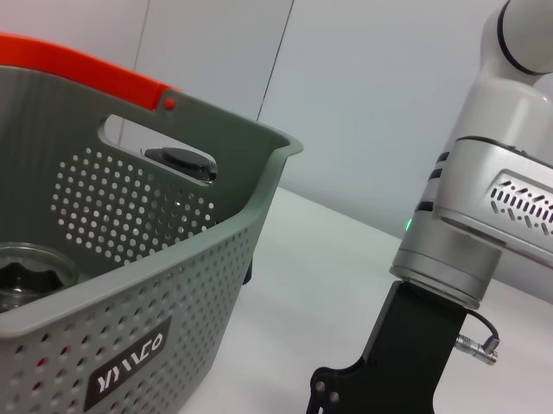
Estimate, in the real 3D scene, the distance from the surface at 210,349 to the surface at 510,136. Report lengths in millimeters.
235 millimeters.
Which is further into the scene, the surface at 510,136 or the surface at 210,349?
The surface at 210,349.
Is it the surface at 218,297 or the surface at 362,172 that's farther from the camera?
The surface at 362,172.
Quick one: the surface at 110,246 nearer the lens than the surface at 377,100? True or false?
True.
